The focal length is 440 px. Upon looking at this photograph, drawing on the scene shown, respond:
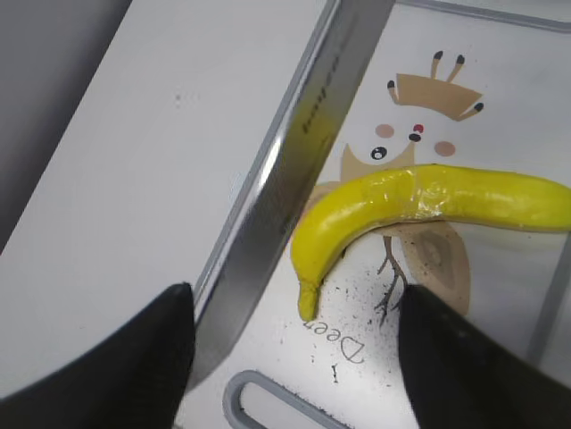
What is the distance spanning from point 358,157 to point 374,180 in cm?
4.9

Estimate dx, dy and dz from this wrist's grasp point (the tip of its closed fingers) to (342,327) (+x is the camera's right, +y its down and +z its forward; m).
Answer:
(0.034, 0.052, 0.172)

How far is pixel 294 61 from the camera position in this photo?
0.362 m

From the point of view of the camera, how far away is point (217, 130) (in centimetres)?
37.1

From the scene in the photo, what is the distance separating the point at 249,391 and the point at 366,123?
8.20 inches

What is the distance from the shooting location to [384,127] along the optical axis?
0.320 m

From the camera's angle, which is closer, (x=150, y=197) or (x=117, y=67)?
(x=150, y=197)

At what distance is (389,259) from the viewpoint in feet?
0.961

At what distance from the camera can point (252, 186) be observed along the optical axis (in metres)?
0.342

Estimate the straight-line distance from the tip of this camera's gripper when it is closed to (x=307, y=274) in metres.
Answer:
0.171

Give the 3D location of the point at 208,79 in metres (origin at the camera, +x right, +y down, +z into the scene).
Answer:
(-0.071, -0.107, 0.387)

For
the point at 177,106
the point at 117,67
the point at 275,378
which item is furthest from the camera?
the point at 117,67

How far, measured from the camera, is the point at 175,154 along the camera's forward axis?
14.93 inches

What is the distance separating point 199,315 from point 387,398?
144 mm

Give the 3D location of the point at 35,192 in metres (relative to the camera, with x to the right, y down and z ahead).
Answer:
(-0.242, -0.008, 0.423)

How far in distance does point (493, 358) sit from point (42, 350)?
0.395 metres

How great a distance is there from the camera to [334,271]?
0.303 meters

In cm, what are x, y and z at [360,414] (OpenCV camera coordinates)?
(4.5, 13.3, 27.5)

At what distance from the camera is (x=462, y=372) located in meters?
0.081

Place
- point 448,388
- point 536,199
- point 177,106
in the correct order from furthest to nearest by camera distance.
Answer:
point 177,106 → point 536,199 → point 448,388

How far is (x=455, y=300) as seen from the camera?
0.899 ft

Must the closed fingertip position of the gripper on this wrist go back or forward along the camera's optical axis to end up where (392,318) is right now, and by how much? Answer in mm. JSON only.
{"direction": "forward", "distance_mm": 163}

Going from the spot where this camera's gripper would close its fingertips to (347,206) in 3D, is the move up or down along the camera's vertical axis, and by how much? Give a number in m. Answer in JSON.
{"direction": "up", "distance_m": 0.029}

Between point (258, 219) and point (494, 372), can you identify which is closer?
point (494, 372)

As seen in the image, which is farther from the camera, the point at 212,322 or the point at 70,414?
the point at 212,322

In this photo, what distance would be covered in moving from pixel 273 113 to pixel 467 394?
0.984 ft

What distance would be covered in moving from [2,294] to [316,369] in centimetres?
30.4
